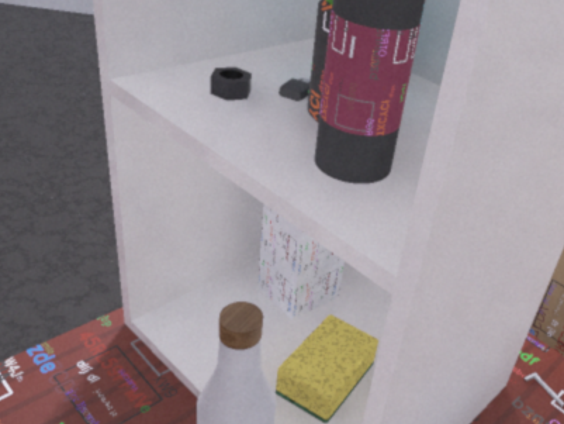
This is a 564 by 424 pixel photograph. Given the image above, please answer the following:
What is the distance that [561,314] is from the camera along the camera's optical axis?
0.930 metres

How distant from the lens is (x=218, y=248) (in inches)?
29.78

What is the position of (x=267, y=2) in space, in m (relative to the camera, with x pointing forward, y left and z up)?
(0.620, 0.013, 0.211)

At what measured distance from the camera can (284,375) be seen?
61.6 cm

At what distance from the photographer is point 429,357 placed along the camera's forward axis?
42.9cm

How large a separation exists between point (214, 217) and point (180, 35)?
0.740 feet

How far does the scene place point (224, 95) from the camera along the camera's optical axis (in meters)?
0.533

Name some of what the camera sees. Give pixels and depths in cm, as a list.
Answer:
- plug (296,89): 54.4 cm
- bottle (235,421): 45.4 cm
- nut (231,83): 52.7 cm

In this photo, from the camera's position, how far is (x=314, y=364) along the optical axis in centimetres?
62.5

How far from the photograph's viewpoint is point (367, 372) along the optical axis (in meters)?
0.669

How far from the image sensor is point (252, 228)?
782 mm

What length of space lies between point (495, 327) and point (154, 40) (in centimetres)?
39.6

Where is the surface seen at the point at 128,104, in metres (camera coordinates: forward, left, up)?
(0.539, 0.128, 0.090)
